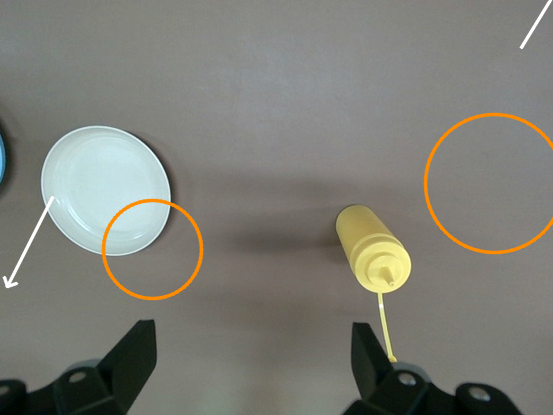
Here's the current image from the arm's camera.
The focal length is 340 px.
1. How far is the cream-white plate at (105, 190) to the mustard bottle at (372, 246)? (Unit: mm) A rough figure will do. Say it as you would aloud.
four hundred ten millimetres
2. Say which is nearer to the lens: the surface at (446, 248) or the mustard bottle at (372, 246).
the mustard bottle at (372, 246)
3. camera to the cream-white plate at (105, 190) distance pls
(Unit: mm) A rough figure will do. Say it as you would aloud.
five hundred nineteen millimetres
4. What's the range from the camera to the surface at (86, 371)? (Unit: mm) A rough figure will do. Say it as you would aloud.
one hundred nine millimetres
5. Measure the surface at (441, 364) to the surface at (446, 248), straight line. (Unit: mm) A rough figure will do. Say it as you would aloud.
two hundred thirteen millimetres
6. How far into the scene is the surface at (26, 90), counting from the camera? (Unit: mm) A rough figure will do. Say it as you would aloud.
four hundred ninety-three millimetres
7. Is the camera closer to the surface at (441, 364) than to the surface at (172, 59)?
no
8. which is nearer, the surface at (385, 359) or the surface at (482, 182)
the surface at (385, 359)
